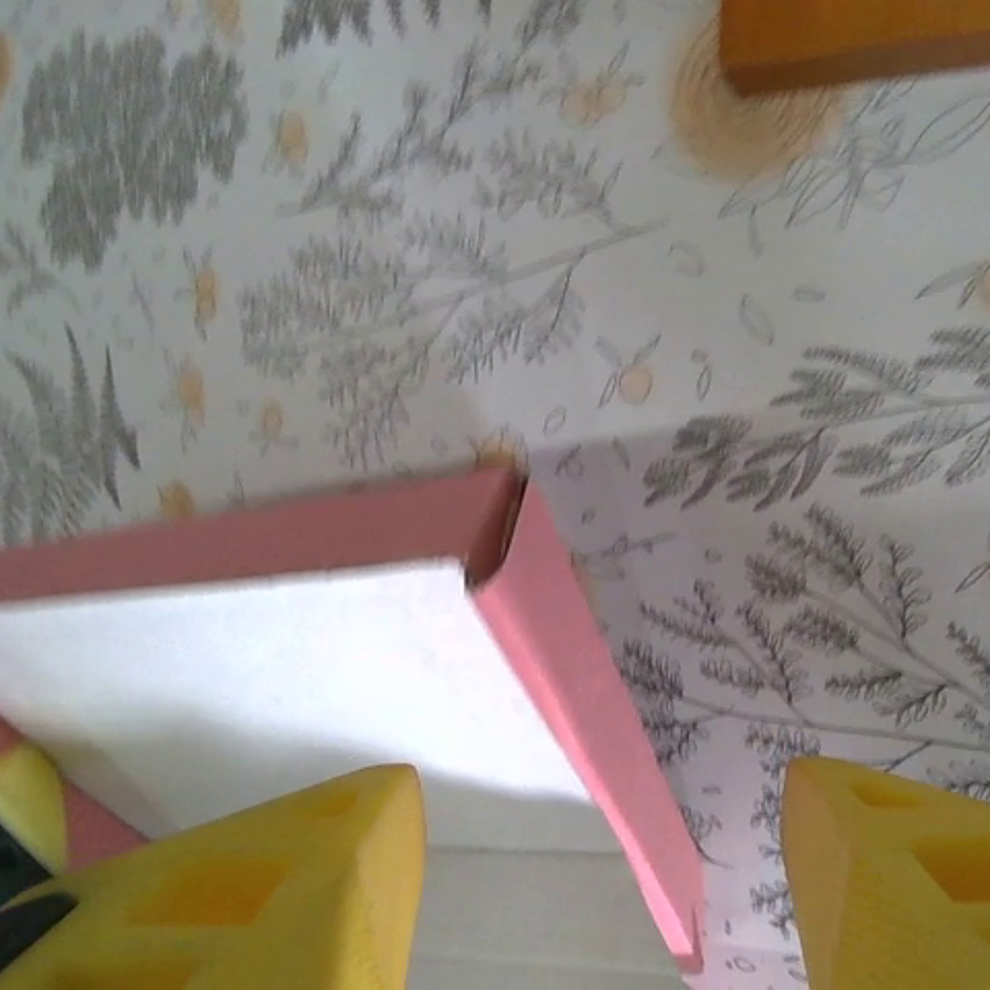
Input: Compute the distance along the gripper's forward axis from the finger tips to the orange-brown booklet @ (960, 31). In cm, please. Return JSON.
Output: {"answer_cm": 11.4}
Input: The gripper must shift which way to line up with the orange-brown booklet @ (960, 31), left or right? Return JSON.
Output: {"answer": "right"}
